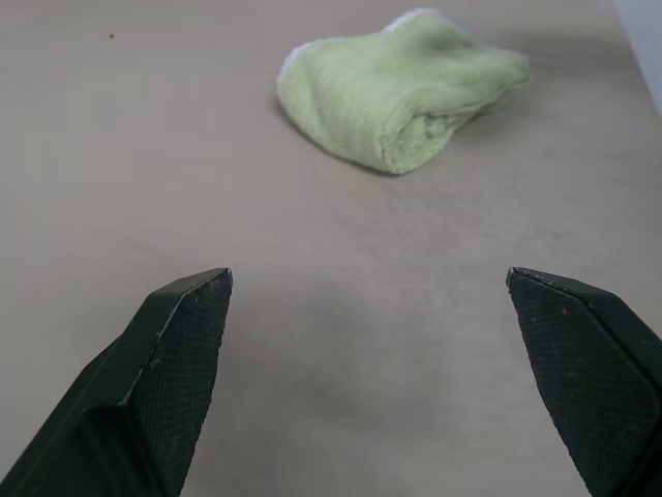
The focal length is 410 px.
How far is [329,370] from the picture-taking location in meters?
0.162

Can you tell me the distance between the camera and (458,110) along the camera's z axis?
252 millimetres

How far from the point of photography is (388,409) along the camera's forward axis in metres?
0.154

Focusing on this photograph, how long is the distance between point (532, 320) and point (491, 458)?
0.243 ft

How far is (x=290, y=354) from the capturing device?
164mm

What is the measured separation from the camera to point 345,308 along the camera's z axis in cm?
18.3

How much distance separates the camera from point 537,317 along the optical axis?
90mm

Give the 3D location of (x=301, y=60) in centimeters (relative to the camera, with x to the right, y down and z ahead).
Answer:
(-1.9, -12.1, 25.9)

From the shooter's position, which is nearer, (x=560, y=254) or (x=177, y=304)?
(x=177, y=304)

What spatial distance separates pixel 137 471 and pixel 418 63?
0.870 ft

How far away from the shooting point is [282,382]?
0.508 feet

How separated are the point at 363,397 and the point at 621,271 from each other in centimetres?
14.8

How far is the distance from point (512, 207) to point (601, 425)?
0.184 metres

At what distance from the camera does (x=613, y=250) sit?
0.696 ft

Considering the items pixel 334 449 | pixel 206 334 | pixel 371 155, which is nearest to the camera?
pixel 206 334

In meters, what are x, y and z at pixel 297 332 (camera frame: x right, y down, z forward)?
(-0.014, 0.035, 0.172)

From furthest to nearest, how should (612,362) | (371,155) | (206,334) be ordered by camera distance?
(371,155) > (206,334) > (612,362)

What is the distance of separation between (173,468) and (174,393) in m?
0.013

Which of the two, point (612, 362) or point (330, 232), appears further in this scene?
point (330, 232)

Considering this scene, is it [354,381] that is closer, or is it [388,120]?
[354,381]

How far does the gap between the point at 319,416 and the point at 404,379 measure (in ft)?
0.123

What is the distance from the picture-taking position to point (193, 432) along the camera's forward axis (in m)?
0.077

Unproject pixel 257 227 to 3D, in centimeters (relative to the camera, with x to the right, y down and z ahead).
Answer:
(-3.9, -1.2, 21.6)
